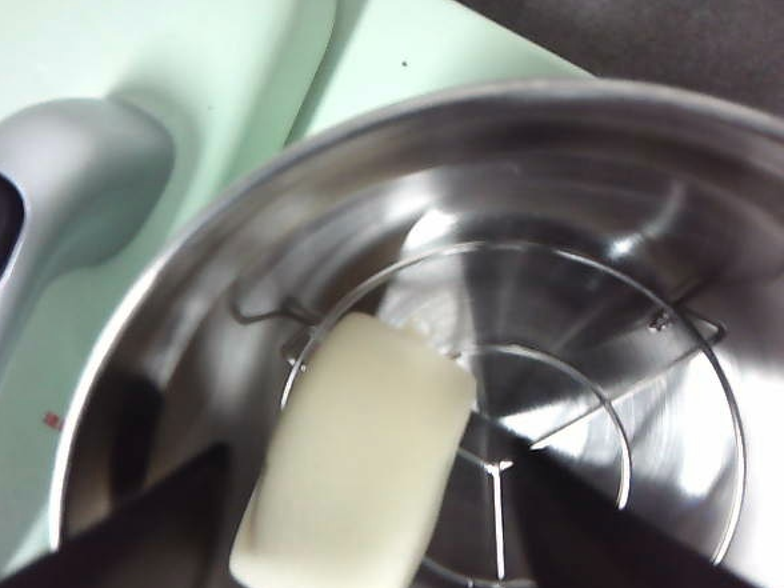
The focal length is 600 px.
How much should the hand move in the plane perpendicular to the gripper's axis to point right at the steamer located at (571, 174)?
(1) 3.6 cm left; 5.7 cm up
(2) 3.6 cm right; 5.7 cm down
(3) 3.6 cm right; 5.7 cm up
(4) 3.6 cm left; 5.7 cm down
3
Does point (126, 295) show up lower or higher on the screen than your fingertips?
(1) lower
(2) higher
2
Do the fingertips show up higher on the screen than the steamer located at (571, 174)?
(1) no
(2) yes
1
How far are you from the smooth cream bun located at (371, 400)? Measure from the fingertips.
2.2 cm
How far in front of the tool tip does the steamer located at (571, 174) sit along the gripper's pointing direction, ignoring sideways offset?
0.9 cm
